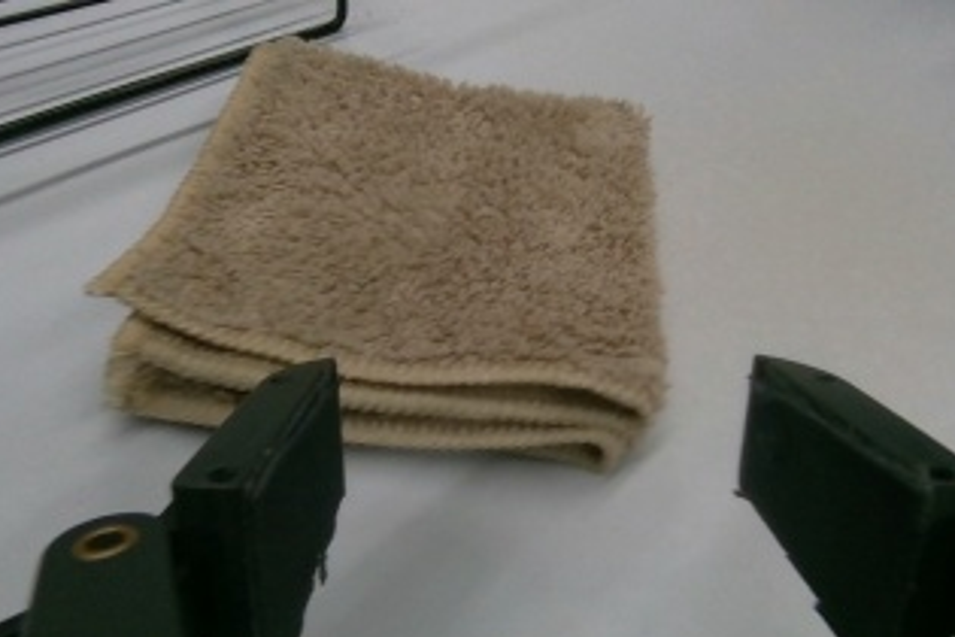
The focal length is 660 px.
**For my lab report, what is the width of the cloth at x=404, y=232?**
It measures about 12.7 cm.

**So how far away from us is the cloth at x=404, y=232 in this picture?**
About 17.2 cm from the camera.

